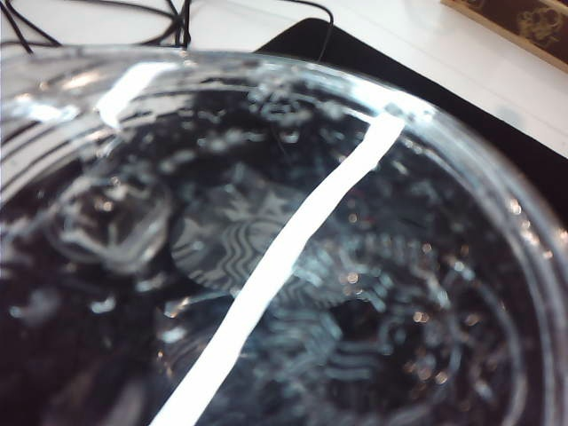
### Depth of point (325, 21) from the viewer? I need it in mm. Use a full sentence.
The camera sees point (325, 21) at a depth of 349 mm.

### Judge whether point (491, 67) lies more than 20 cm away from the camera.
yes

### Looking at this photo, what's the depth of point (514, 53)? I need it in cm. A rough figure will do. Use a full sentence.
Along the camera's viewing axis, point (514, 53) is 39 cm out.

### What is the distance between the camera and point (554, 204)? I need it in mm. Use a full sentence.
From where the picture was taken, point (554, 204) is about 271 mm away.

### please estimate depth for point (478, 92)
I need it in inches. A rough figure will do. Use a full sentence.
The estimated depth of point (478, 92) from the camera is 13 in.

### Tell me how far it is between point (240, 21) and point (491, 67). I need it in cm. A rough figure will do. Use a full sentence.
Going straight from point (240, 21) to point (491, 67) covers 23 cm.

